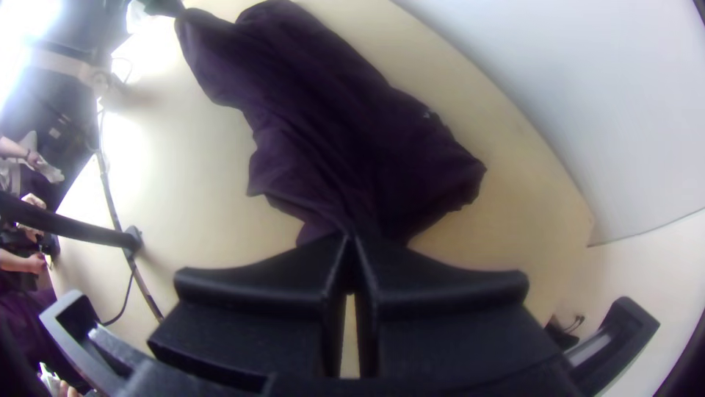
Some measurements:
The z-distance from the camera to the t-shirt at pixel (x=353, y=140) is 35.4 cm.
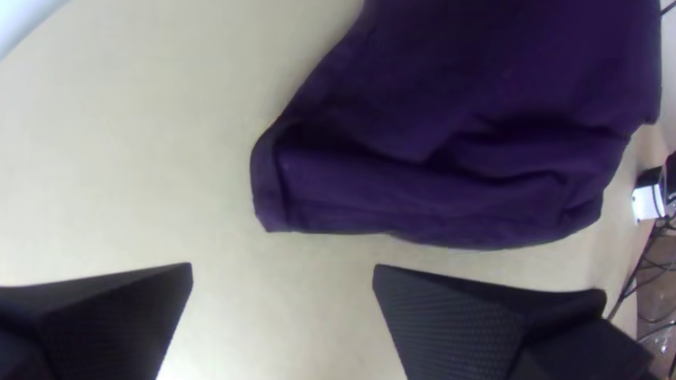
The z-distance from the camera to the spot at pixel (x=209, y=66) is 25.7 cm.
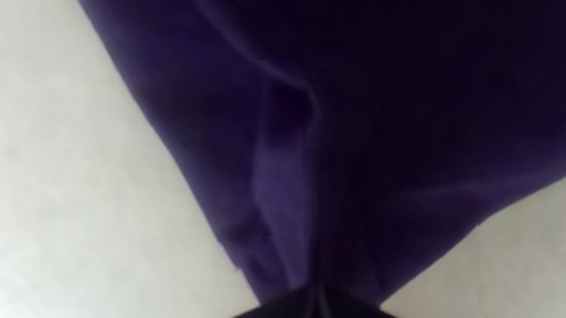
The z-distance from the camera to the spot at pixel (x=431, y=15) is 15.7 cm.
